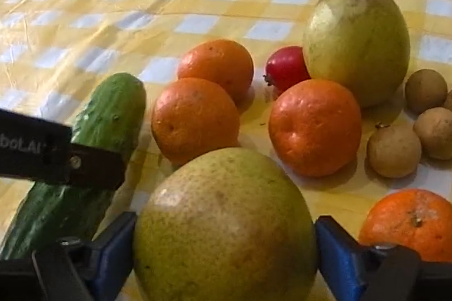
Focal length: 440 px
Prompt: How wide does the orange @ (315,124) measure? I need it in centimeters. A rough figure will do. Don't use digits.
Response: Four centimetres

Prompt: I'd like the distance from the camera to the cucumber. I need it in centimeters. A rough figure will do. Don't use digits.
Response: Eighteen centimetres

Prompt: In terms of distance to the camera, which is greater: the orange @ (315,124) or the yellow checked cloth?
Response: The yellow checked cloth

